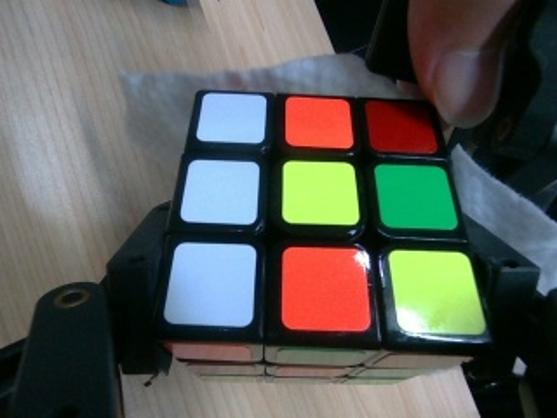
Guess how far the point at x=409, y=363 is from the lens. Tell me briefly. Its depth is about 7.2 centimeters.
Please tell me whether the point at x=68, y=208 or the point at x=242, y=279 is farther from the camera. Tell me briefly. the point at x=68, y=208
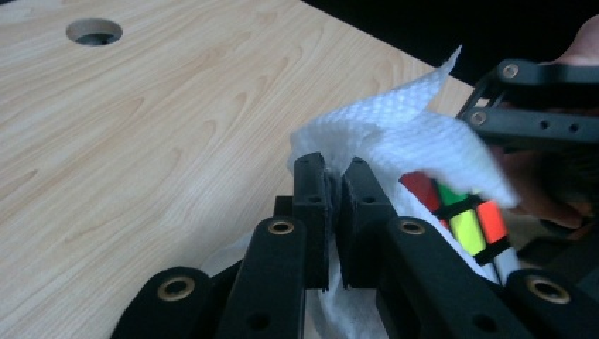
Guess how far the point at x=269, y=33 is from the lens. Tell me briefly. Its depth is about 37.4 centimeters.
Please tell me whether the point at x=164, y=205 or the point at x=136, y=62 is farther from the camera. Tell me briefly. the point at x=136, y=62
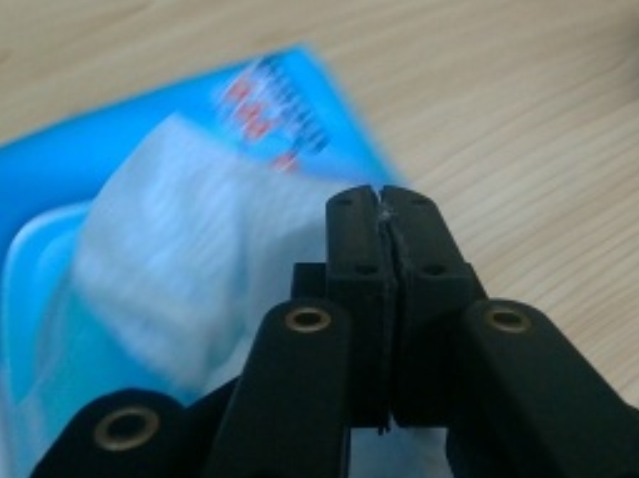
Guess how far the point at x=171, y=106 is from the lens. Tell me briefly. Its depth is about 15.9 centimeters.
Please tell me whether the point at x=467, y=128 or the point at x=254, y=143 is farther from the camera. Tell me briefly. the point at x=467, y=128
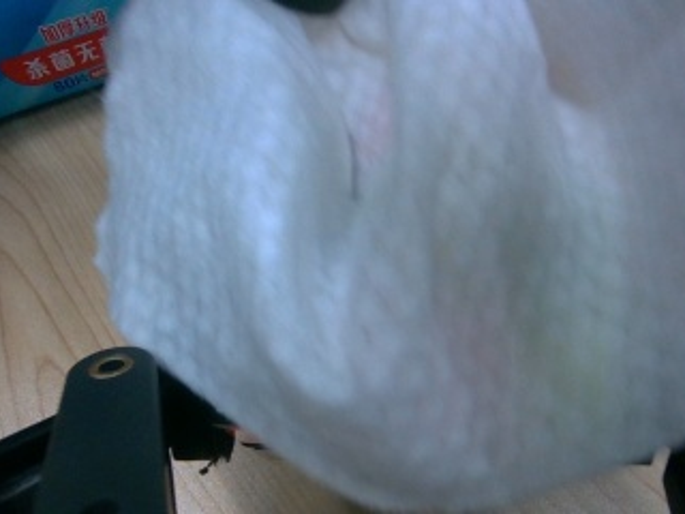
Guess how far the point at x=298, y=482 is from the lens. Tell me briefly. Its depth is about 12.5 centimeters.
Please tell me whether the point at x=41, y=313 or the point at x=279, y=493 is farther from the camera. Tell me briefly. the point at x=41, y=313
